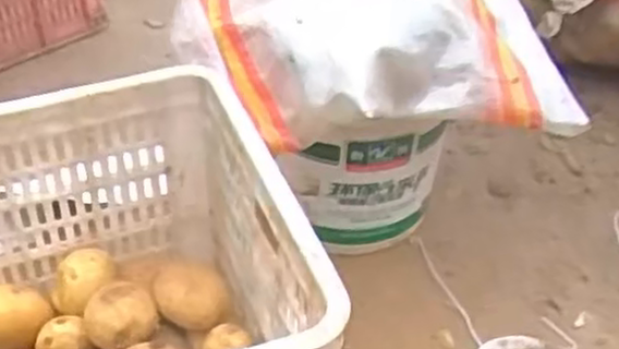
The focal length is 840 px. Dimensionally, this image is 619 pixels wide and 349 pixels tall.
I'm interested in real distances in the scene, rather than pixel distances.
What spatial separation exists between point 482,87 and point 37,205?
1.450 ft

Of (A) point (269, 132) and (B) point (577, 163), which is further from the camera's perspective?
(B) point (577, 163)

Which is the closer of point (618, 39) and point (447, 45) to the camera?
point (447, 45)

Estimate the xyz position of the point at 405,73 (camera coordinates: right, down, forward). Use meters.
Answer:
(0.087, -0.092, 0.775)

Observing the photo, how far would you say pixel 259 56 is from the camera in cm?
80.4

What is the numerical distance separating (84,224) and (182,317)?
0.487 ft

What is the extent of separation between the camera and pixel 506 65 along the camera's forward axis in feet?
2.628

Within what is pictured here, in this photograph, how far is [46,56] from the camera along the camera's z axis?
1.344m

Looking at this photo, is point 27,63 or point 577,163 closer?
point 577,163

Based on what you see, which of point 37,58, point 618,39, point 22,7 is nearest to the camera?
point 618,39

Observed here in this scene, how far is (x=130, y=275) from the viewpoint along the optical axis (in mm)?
830

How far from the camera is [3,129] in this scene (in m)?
0.743

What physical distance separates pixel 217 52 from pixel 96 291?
26.3 cm

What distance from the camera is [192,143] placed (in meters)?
0.827

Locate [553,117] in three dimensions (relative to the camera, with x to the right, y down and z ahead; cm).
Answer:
(22.0, -5.3, 78.9)

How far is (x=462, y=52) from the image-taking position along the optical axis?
31.10 inches

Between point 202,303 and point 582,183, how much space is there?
1.859ft

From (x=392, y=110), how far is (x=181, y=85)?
19.8cm

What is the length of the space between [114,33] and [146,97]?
0.618m

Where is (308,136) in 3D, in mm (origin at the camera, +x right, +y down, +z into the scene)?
(-1, -36, 807)

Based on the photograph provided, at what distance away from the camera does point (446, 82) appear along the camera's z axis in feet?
2.559

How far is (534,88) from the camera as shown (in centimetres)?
79.2

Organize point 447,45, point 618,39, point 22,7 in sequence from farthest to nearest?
1. point 22,7
2. point 618,39
3. point 447,45
